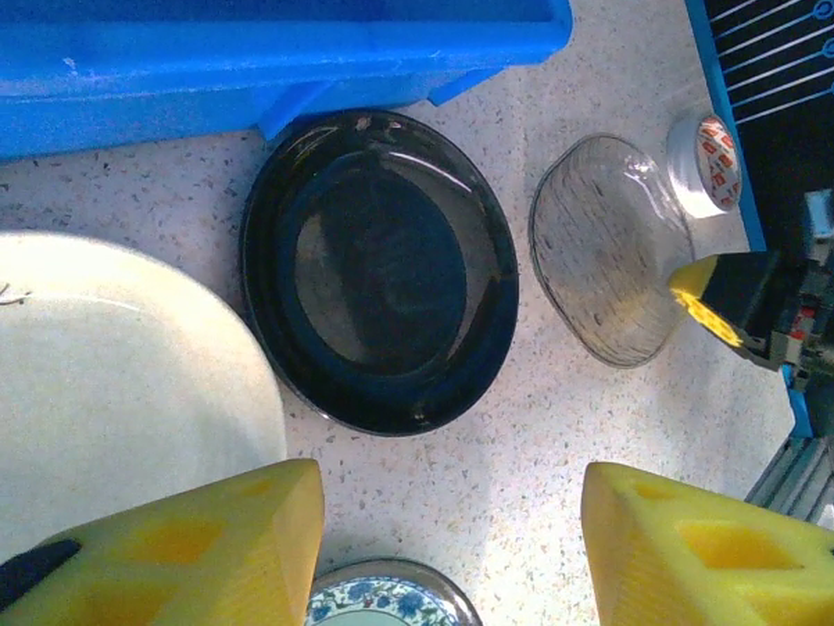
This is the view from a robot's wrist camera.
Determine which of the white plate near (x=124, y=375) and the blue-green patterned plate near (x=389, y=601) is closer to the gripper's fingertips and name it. the white plate
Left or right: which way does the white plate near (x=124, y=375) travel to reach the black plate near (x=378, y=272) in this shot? right
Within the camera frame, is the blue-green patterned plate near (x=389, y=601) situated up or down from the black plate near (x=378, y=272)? down
